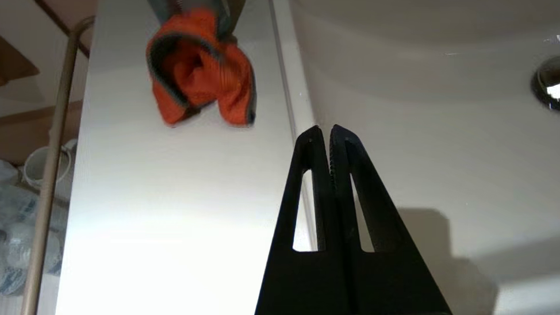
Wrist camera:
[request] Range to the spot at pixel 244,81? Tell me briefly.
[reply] The spot at pixel 244,81 appears at a camera distance of 15.0 in.
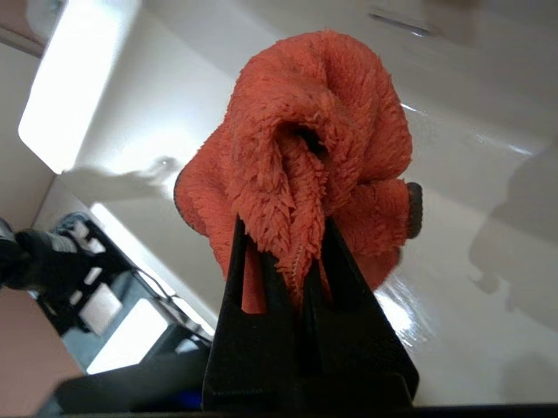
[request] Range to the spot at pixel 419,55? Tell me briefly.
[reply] The spot at pixel 419,55 appears at a camera distance of 12.5 in.
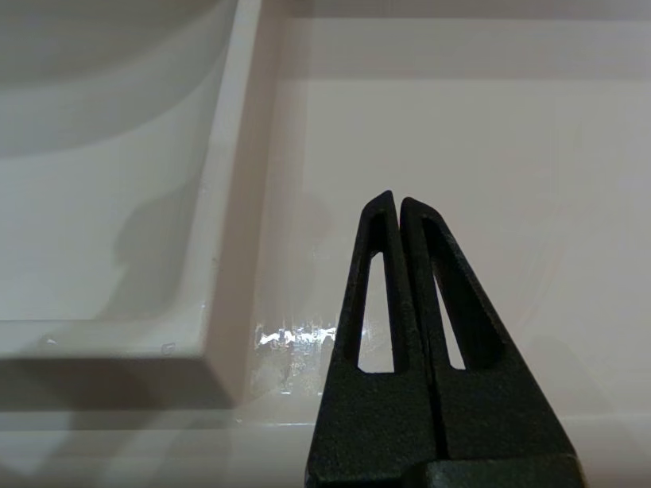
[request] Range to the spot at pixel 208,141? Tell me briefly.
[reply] The spot at pixel 208,141 appears at a camera distance of 10.5 in.
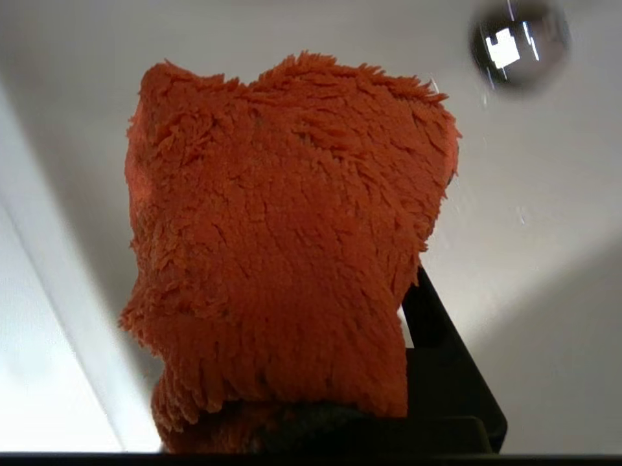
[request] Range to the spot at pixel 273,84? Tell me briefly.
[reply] The spot at pixel 273,84 appears at a camera distance of 3.2 in.
